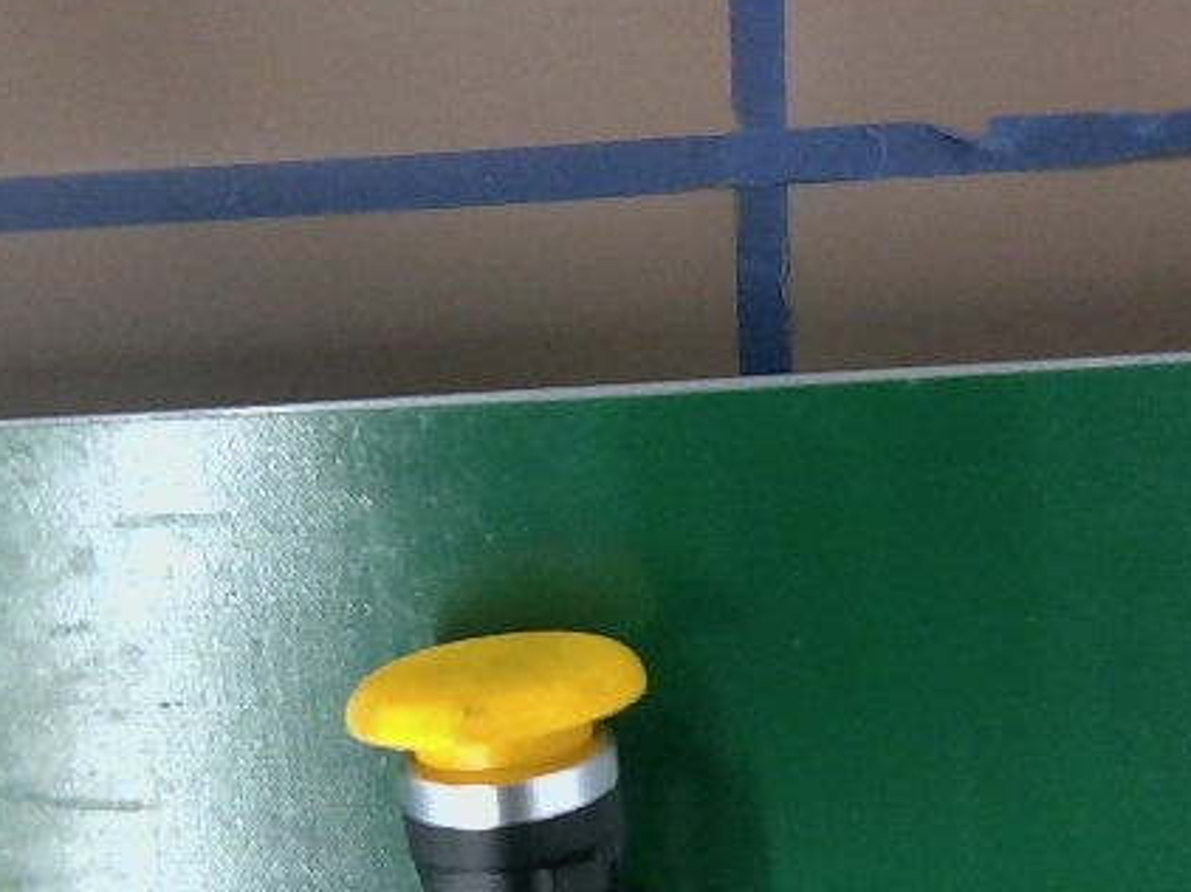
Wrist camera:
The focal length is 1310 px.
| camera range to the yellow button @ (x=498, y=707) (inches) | 6.7 |
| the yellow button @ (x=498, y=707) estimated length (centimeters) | 3.7 |
